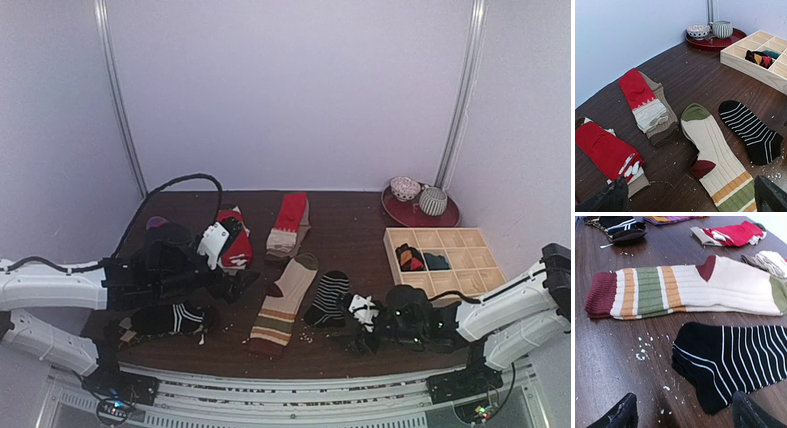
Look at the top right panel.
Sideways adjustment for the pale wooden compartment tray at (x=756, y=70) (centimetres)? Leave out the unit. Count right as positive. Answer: 20.1
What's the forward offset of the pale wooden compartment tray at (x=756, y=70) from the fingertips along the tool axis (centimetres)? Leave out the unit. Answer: 37.3
